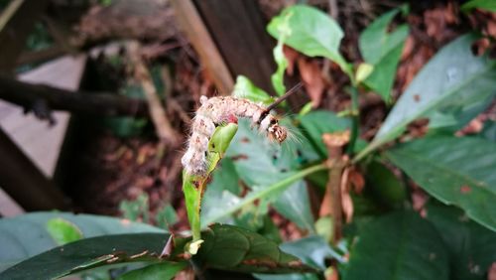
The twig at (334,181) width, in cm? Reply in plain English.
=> The true width of the twig at (334,181) is 0.4 cm.
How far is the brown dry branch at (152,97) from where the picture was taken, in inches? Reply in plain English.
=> Along the camera's viewing axis, the brown dry branch at (152,97) is 18.4 in out.
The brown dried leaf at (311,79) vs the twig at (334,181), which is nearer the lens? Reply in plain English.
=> Comparing the brown dried leaf at (311,79) with the twig at (334,181), the nearer to the camera is the twig.
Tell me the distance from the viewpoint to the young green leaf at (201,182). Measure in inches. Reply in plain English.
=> In this image, the depth of the young green leaf at (201,182) is roughly 5.3 in.
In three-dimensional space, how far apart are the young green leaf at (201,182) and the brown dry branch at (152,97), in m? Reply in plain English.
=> A straight line from the young green leaf at (201,182) to the brown dry branch at (152,97) would be 0.343 m long.
